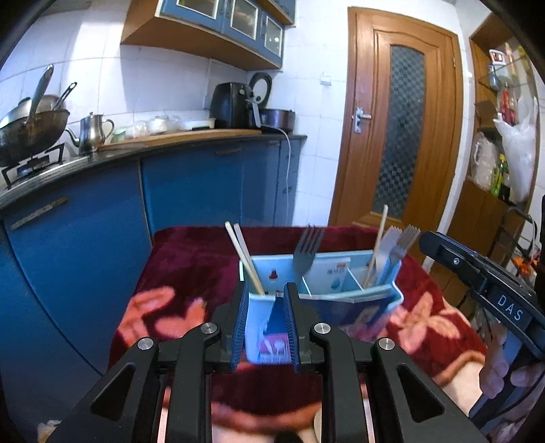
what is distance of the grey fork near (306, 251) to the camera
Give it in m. 0.216 metres.
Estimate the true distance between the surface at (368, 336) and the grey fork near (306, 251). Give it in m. 0.132 metres.
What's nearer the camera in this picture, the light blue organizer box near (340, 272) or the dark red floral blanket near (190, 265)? The light blue organizer box.
